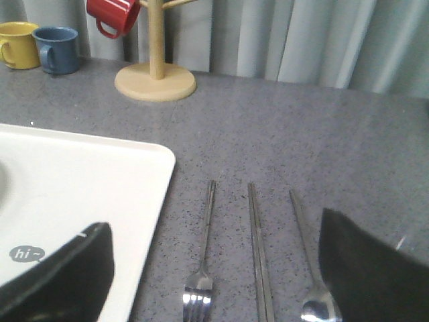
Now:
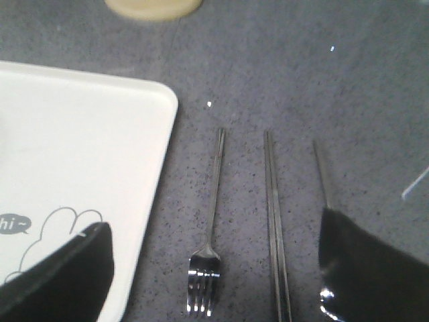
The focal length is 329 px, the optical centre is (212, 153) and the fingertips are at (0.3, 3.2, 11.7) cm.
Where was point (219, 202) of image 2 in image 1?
[210, 238]
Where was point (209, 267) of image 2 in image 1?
[202, 288]
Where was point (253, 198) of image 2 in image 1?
[239, 235]
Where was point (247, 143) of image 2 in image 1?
[234, 192]
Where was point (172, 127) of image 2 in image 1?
[170, 178]
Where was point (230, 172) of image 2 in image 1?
[219, 215]
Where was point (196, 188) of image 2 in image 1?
[190, 227]
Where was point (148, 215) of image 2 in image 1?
[148, 247]
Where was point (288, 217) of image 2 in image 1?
[270, 251]
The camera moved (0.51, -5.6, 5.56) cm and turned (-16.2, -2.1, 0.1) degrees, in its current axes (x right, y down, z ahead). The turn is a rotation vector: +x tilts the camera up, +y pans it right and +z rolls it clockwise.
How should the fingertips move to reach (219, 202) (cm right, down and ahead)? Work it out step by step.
Match in image 1: (210, 238)
Lens distortion: small
Corrected for the turn = (210, 238) rotated by (16.2, 2.1, -0.1) degrees = (222, 143)
Parallax in y = 143 - 202 = -59 px
Pixels from centre = 143 - 153 = -10 px
Depth = (focal length * move down - pixels from centre * move ahead) / parallax = (329 * (-5.6) - (-10) * 5.56) / (-59) = (-1842.4 - (-55.6)) / (-59) = -1786.8 / (-59) = 30.3 cm
Right of the camera = (x - centre x) * depth / focal length = (219 - 212) * 30.3 / 329 = 0.6 cm
Down from the camera = (y - centre y) * depth / focal length = (202 - 153) * 30.3 / 329 = 4.5 cm
From the fingertips = (right, down, depth) - fingertips = (0.6, 4.5, 30.3) - (0.3, 3.2, 11.7) = (0.3, 1.3, 18.6) cm
Between the fingers? no
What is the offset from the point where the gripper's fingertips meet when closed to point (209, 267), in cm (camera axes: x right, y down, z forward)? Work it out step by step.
Match in image 1: (202, 288)
Lens distortion: small
Corrected for the turn = (202, 288) rotated by (16.2, 2.1, -0.1) degrees = (215, 188)
Parallax in y = 188 - 267 = -79 px
Pixels from centre = 188 - 153 = 35 px
Depth = (focal length * move down - pixels from centre * move ahead) / parallax = (329 * (-5.6) - 35 * 5.56) / (-79) = (-1842.4 - 194.6) / (-79) = -2037 / (-79) = 25.8 cm
Right of the camera = (x - centre x) * depth / focal length = (209 - 212) * 25.8 / 329 = -0.2 cm
Down from the camera = (y - centre y) * depth / focal length = (267 - 153) * 25.8 / 329 = 8.9 cm
From the fingertips = (right, down, depth) - fingertips = (-0.2, 8.9, 25.8) - (0.3, 3.2, 11.7) = (-0.5, 5.7, 14.1) cm
Between the fingers? no
